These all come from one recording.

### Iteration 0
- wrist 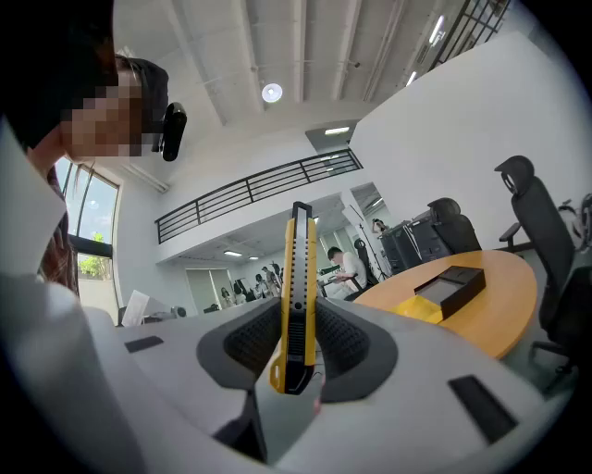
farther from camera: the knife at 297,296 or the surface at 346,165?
surface at 346,165

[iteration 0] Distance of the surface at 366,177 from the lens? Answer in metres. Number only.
3.44


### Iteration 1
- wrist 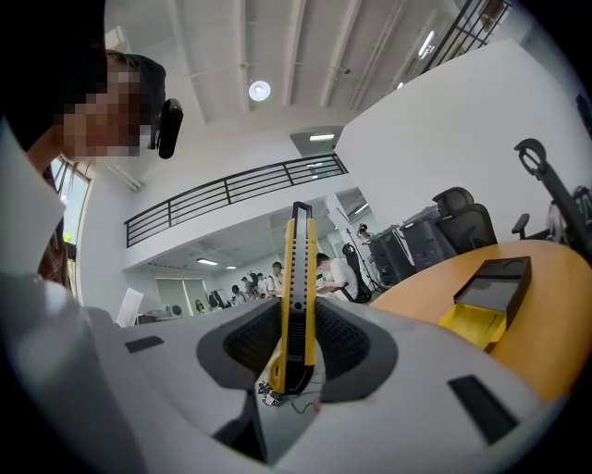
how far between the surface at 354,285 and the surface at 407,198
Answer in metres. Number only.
1.91

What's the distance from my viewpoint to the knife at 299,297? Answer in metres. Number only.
0.11

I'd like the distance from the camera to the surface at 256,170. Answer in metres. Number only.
3.29

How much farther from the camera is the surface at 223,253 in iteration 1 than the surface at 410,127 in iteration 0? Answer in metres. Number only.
2.56

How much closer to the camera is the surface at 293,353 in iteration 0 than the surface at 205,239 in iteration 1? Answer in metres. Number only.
2.69

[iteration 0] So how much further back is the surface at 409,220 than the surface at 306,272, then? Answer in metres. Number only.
2.43

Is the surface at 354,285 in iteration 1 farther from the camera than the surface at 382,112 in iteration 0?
nope

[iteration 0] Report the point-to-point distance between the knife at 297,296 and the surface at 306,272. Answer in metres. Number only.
0.02

